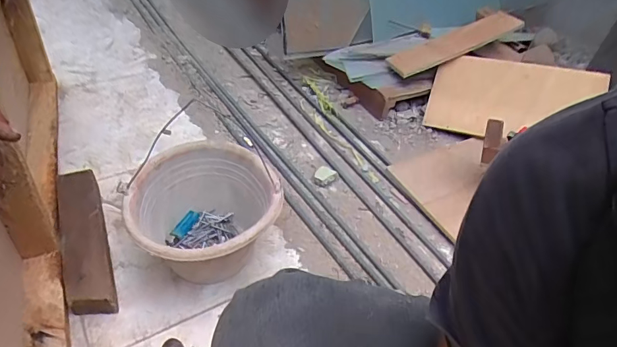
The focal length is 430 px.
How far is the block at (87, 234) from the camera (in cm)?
78.5
